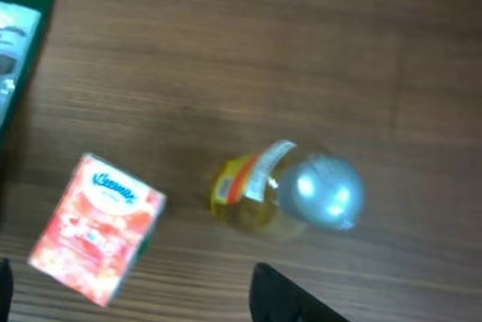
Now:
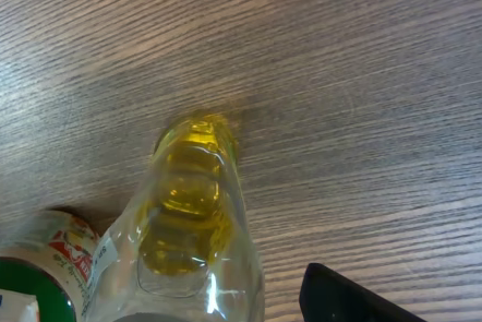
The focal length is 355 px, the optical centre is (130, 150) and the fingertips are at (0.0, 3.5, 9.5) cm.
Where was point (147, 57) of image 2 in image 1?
[235, 117]
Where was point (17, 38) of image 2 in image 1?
[164, 69]
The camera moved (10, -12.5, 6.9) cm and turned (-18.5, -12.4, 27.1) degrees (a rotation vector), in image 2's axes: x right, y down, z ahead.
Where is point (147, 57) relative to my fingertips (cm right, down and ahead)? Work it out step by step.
In image 1: (235, 117)
Lens distortion: small
With the camera's turn undone = (235, 117) rotated by (18.5, 12.4, -27.1) degrees = (278, -89)
Disparity in y = -89 - 57 = -146 px
Pixels from centre = -89 - 150 = -239 px
Depth = (focal length * move down - pixels from centre * move ahead) / disparity = (355 * (-12.5) - (-239) * 6.9) / (-146) = (-4437.5 - (-1649.1)) / (-146) = -2788.4 / (-146) = 19.1 cm
Right of the camera = (x - centre x) * depth / focal length = (147 - 130) * 19.1 / 355 = 0.9 cm
Down from the camera = (y - centre y) * depth / focal length = (57 - 150) * 19.1 / 355 = -5.0 cm
From the fingertips = (right, down, depth) - fingertips = (0.9, -5.0, 19.1) - (0.0, 3.5, 9.5) = (0.9, -8.5, 9.6) cm
Would closing now pinch that exact spot? no
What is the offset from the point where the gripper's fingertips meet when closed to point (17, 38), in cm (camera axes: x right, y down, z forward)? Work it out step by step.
In image 1: (164, 69)
Lens distortion: small
With the camera's turn undone = (164, 69) rotated by (18.5, 12.4, -27.1) degrees = (174, -96)
Disparity in x = 174 - 17 = 157 px
Pixels from centre = 174 - 130 = 44 px
Depth = (focal length * move right - pixels from centre * move ahead) / disparity = (355 * 10 - 44 * 6.9) / 157 = (3550 - 303.6) / 157 = 3246.4 / 157 = 20.7 cm
Right of the camera = (x - centre x) * depth / focal length = (17 - 130) * 20.7 / 355 = -6.6 cm
Down from the camera = (y - centre y) * depth / focal length = (38 - 150) * 20.7 / 355 = -6.5 cm
From the fingertips = (right, down, depth) - fingertips = (-6.6, -6.5, 20.7) - (0.0, 3.5, 9.5) = (-6.6, -10.0, 11.2) cm
Would closing now pinch that exact spot? no
